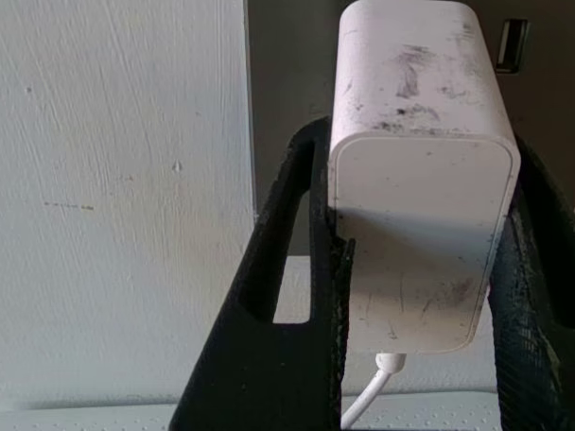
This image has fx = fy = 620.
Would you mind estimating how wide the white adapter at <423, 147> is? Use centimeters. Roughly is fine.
About 3 cm.
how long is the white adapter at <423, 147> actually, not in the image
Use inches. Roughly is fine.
Probably 3 in.
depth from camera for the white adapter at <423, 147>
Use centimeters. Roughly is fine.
Around 9 cm.
